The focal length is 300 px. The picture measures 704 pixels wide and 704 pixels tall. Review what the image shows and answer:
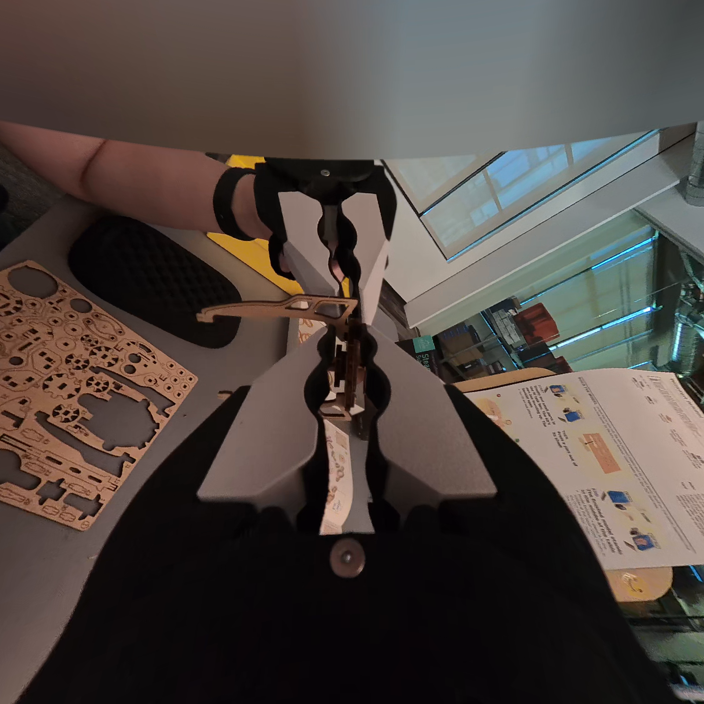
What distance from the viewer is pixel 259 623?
0.043m

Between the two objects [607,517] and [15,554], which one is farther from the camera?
[607,517]

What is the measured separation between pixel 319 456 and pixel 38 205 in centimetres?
143.1

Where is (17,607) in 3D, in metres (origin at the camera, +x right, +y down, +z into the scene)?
(-0.210, 0.160, 0.185)

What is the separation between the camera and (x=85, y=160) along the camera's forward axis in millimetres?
286

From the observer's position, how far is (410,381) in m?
0.096

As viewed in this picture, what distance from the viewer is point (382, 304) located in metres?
3.335

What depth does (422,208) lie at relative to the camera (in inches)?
120.36

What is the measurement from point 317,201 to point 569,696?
205mm

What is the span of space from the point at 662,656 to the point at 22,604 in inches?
272.97

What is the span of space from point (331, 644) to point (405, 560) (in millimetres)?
16

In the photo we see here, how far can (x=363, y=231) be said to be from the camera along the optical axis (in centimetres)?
17.7

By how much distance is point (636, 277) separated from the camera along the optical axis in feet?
13.094

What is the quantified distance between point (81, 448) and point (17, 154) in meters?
0.277

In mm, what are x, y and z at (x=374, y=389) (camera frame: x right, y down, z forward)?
(8, 13, 104)

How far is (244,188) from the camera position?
0.895 ft

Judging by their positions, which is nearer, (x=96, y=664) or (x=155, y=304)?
(x=96, y=664)

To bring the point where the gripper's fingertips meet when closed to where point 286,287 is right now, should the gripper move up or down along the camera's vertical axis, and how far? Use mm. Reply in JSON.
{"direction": "up", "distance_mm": 109}

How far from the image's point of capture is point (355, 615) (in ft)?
0.144

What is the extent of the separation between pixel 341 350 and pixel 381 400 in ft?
0.163

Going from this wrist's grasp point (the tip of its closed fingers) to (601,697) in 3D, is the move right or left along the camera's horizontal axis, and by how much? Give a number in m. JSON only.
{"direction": "right", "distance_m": 0.033}

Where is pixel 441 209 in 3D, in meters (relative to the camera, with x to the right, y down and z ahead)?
(0.939, -1.488, 3.093)

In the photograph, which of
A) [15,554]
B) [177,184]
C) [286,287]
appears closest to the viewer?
[15,554]

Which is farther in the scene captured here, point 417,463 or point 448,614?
point 417,463

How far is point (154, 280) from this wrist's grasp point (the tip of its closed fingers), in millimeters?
301

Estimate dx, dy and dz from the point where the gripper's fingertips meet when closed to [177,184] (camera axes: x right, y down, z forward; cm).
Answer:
(-17.0, -15.1, 13.8)

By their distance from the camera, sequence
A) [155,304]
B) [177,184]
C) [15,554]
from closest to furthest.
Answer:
[15,554]
[177,184]
[155,304]
